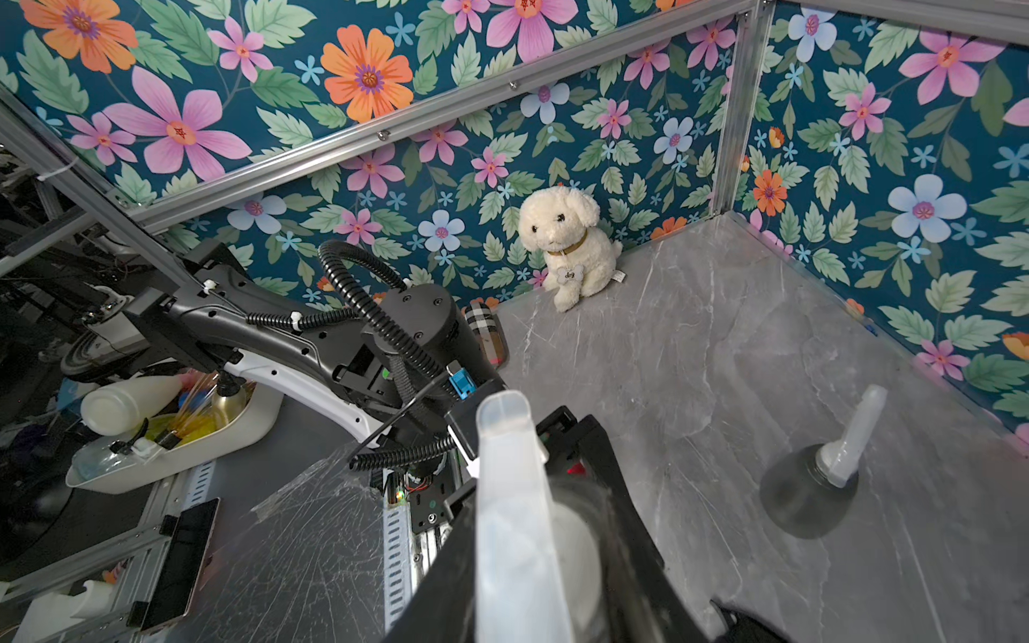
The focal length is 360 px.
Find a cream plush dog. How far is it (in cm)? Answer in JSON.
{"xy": [559, 219], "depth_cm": 65.2}
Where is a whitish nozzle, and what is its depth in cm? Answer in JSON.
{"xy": [837, 458], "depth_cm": 34.1}
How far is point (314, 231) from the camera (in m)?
0.627
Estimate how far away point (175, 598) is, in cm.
56.2
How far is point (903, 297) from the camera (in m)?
0.554
